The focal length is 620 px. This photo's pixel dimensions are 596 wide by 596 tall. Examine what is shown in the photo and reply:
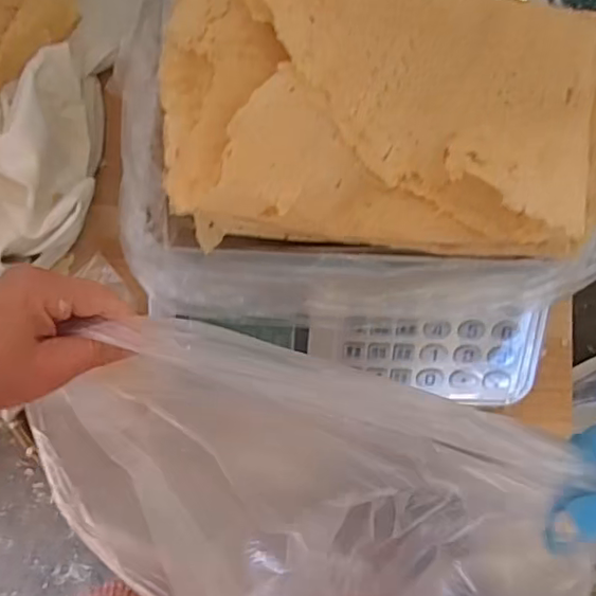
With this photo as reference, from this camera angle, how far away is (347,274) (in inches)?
17.77

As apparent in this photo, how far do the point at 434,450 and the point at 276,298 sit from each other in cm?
17.9

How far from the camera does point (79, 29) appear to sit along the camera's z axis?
603 millimetres

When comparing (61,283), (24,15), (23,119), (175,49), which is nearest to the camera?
(61,283)

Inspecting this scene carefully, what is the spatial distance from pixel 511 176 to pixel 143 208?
0.842 ft

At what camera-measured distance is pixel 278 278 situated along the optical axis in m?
0.466

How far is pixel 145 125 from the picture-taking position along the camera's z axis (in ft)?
1.551

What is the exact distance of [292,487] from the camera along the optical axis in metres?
0.346

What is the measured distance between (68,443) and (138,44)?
301mm

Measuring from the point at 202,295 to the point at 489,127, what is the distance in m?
0.232

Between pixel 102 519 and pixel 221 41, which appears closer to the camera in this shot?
pixel 102 519

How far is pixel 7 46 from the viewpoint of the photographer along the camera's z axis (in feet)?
1.793

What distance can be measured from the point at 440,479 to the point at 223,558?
13.0 centimetres

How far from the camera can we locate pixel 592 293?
1.425 m

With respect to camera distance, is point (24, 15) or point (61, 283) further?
point (24, 15)

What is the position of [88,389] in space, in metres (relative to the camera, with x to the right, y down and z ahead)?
(-0.118, 0.051, 0.344)

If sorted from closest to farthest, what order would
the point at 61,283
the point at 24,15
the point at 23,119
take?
the point at 61,283, the point at 23,119, the point at 24,15

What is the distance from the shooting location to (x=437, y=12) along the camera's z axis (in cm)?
42.1

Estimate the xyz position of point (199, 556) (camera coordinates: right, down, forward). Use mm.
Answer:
(-55, 146, 341)

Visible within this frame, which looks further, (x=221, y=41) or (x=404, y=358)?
(x=404, y=358)

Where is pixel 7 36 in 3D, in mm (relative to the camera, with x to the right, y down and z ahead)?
(-252, -226, 547)

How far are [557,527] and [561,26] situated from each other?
322 mm

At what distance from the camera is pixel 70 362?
328mm
